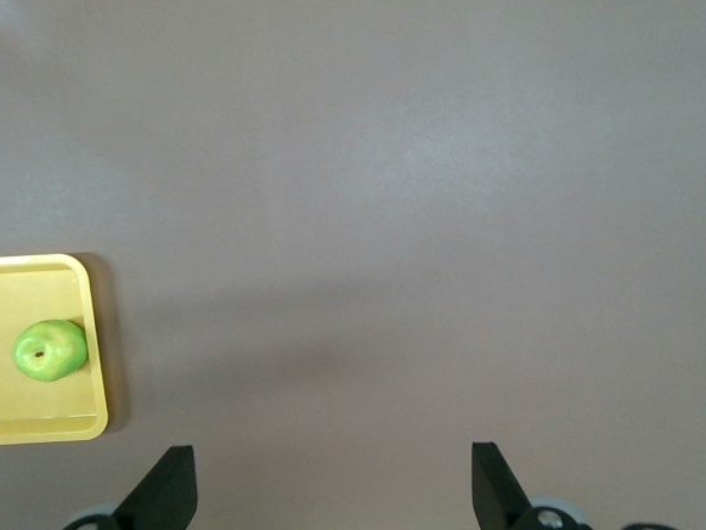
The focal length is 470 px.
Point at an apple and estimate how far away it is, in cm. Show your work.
Position in the image: (52, 350)
Opposite edges: (50, 320), (50, 381)
Apparent size = 381 - 320 = 61 px
Physical size ~ 8.0 cm
Distance from the camera = focal length * physical size / apparent size = 470 * 8.0 / 61 = 61.6 cm
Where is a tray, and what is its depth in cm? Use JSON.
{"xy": [22, 281], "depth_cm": 64.9}
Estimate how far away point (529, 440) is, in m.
0.676
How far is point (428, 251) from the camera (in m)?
0.637
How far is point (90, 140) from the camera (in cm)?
62.4
